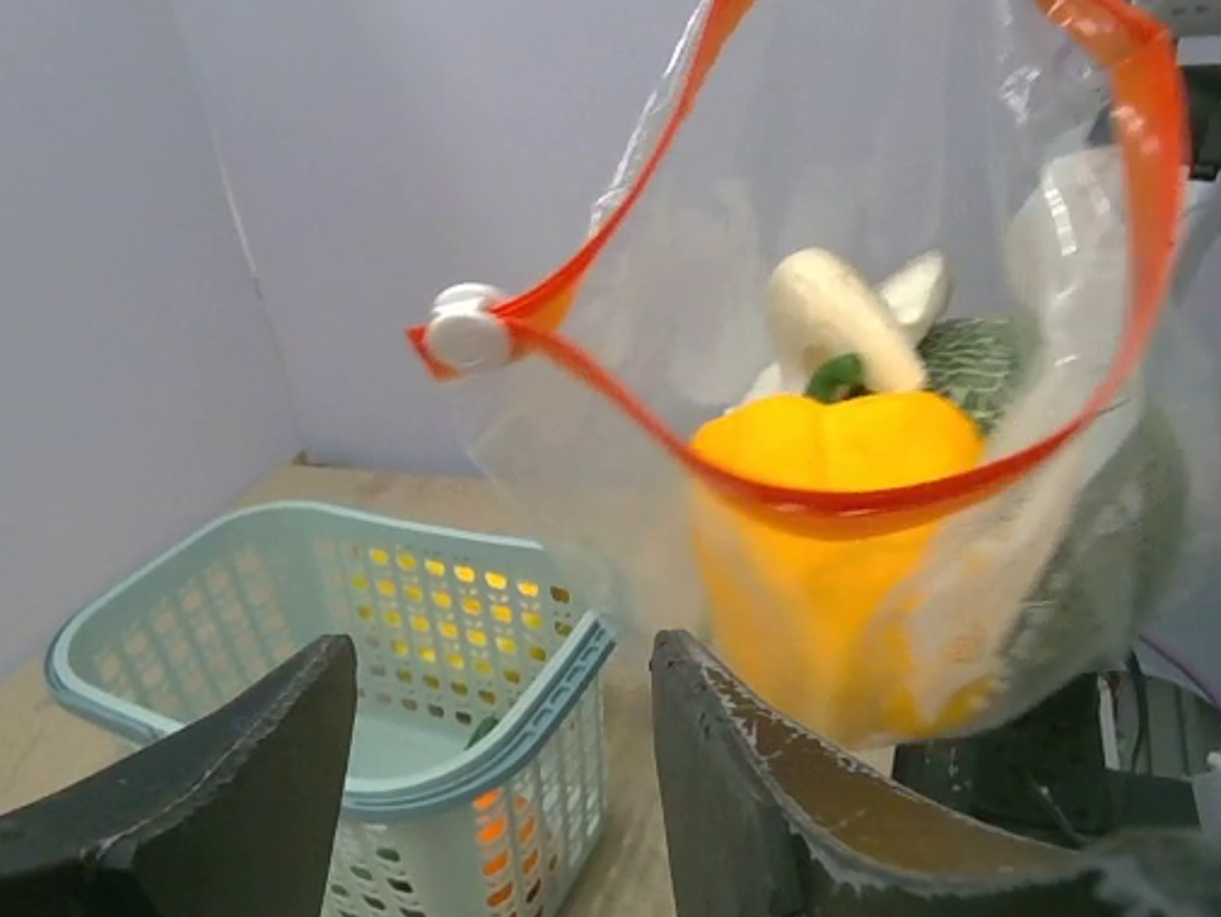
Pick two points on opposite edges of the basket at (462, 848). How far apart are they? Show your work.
Actual size ~ 30.3 cm
Edges: (197, 534), (576, 874)
Size in pixels = sqrt((576 - 197)**2 + (874 - 534)**2) = 509 px
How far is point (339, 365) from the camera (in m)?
1.049
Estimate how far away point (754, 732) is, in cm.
10.0
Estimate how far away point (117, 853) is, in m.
0.067
